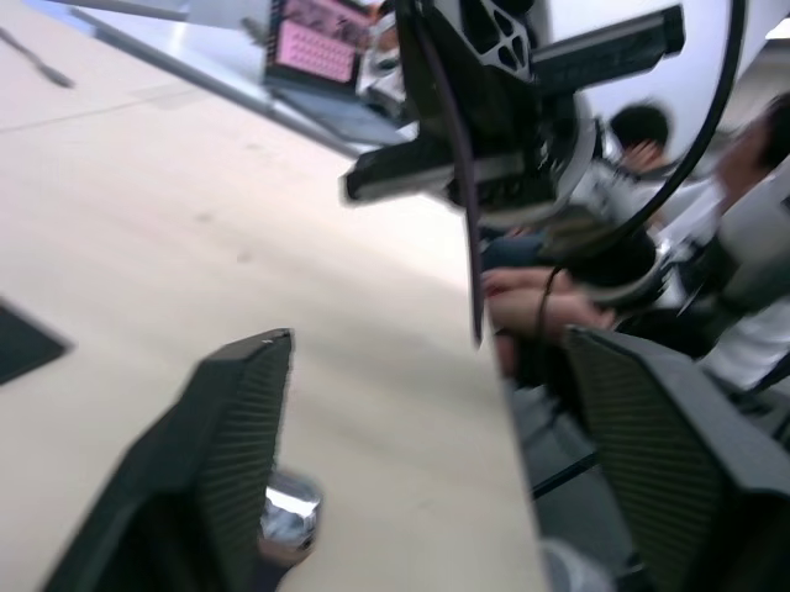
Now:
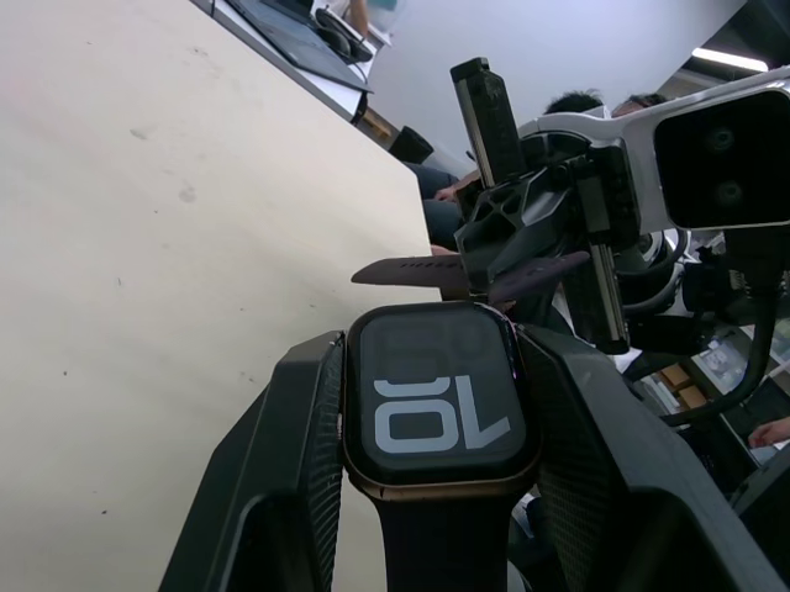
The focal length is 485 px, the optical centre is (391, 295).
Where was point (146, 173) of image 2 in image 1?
[207, 245]
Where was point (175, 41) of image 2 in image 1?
[236, 142]
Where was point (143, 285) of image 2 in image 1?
[201, 323]
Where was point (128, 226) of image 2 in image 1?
[192, 284]
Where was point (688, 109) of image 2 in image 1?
moved
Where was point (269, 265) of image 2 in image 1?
[307, 302]
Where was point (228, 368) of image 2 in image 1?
hidden
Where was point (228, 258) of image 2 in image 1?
[271, 300]
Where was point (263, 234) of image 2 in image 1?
[303, 279]
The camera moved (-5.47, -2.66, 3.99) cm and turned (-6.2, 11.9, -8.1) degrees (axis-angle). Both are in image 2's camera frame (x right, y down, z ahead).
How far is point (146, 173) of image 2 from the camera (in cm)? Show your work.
Match in image 1: (207, 245)
Lens distortion: small
Without the rotation = (207, 245) rotated by (6.2, -11.9, 8.1) degrees = (89, 146)
Shift in x = 89 - 146 = -57 px
Pixels from centre = 89 - 391 = -302 px
Depth = (focal length · move right - pixels from centre · move ahead) / shift = (485 · (-5.47) - (-302) · 3.99) / (-57) = (-2652.95 - (-1204.98)) / (-57) = -1447.97 / (-57) = 25.4 cm
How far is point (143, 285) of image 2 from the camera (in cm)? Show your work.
Match in image 1: (201, 323)
Lens distortion: small
Without the rotation = (201, 323) rotated by (6.2, -11.9, 8.1) degrees = (74, 233)
Shift in x = 74 - 143 = -69 px
Pixels from centre = 74 - 391 = -317 px
Depth = (focal length · move right - pixels from centre · move ahead) / shift = (485 · (-5.47) - (-317) · 3.99) / (-69) = (-2652.95 - (-1264.83)) / (-69) = -1388.12 / (-69) = 20.1 cm
